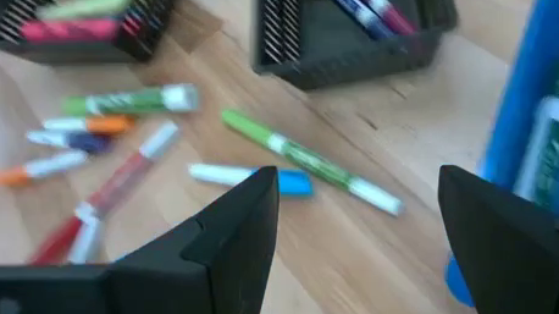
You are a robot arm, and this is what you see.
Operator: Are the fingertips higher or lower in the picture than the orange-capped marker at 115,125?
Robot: lower
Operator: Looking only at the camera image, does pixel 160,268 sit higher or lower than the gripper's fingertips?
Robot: lower
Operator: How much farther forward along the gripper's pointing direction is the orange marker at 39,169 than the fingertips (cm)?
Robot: 17.0
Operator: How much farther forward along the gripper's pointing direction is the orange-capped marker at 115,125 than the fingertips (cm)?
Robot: 17.8
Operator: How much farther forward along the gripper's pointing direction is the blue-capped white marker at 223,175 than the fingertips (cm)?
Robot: 12.4
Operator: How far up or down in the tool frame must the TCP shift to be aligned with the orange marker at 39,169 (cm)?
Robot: down: 9.1
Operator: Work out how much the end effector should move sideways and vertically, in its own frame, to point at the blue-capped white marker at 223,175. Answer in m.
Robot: left: 0.073, down: 0.070
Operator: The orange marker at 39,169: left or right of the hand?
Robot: left
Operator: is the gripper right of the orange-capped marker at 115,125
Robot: yes
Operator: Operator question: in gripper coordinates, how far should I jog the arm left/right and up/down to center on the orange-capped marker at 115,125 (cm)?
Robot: left: 16.7, down: 5.8
